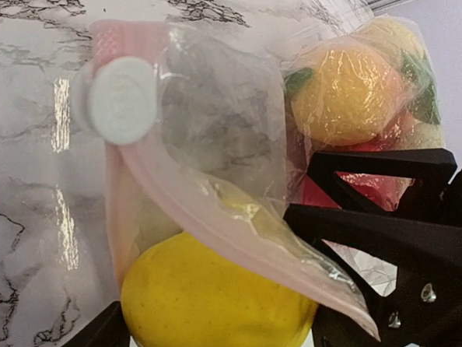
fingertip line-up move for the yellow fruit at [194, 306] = 0.3 inches left and 0.8 inches up.
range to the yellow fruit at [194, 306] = 2.9 inches.
